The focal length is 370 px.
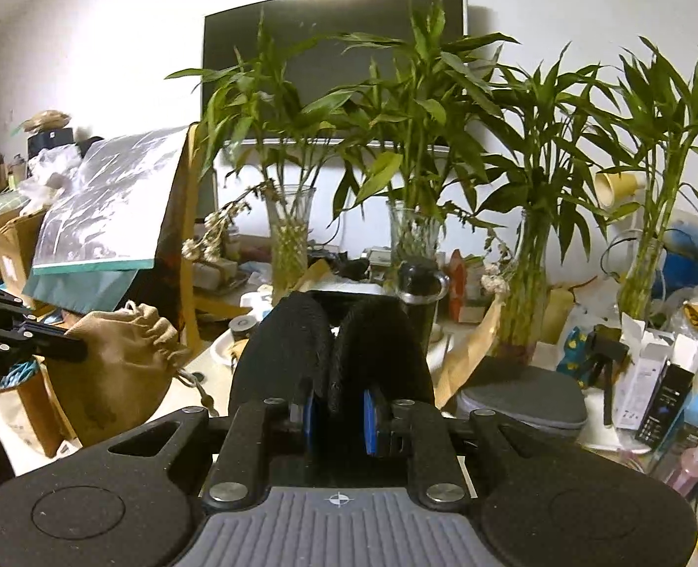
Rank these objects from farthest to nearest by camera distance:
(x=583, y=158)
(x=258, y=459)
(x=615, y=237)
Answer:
1. (x=615, y=237)
2. (x=583, y=158)
3. (x=258, y=459)

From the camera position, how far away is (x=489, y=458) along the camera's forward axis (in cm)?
6.7

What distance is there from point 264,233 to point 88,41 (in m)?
1.538

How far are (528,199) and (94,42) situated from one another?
6.880 ft

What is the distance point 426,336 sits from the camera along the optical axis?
0.552 m

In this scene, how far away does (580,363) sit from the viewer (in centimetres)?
58.4

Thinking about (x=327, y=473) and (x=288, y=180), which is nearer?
(x=327, y=473)

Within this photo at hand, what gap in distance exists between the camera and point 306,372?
0.125m

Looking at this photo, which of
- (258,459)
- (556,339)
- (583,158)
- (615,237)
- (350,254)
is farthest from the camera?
(350,254)

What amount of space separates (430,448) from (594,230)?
1.162 meters

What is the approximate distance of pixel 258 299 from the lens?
2.741ft

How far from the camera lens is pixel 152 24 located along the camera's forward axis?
1.160 meters

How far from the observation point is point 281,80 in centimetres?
57.6

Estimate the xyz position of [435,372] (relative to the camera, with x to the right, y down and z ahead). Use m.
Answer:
(0.161, 0.165, 0.660)

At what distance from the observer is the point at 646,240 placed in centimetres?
52.2

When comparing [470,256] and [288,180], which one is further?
[470,256]

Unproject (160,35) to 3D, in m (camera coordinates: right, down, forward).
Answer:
(-0.792, -1.075, 1.171)

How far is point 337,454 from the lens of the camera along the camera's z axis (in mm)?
107

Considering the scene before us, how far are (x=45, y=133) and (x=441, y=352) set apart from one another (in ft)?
6.707

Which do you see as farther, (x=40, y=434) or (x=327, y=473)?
(x=40, y=434)

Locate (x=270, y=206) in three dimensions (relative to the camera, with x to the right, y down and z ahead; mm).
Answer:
(-157, -156, 725)

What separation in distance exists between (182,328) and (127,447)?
925 mm

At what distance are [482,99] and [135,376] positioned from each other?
456 mm
